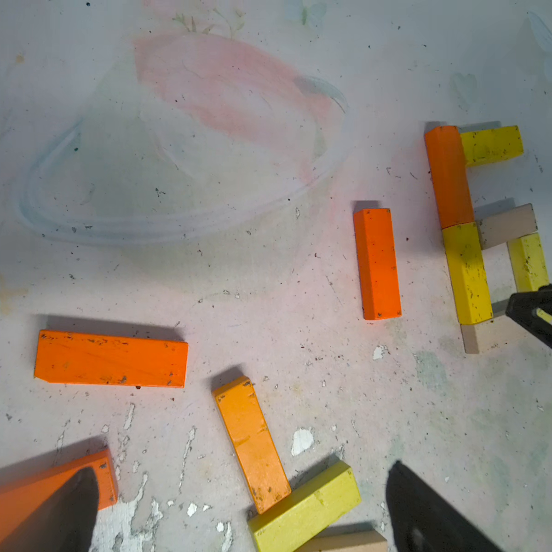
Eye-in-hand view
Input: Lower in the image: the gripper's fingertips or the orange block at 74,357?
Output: The gripper's fingertips.
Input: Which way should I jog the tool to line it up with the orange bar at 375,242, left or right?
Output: Right.
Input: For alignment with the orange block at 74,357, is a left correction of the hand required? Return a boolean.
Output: True
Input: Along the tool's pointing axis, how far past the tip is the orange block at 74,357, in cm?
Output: 8.9 cm.
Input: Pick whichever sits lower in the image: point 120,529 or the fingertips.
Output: Point 120,529.
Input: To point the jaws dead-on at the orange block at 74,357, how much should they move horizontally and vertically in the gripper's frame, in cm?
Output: Left by 10.1 cm, down by 3.0 cm.
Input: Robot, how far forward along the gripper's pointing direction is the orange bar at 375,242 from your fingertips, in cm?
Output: 18.8 cm.
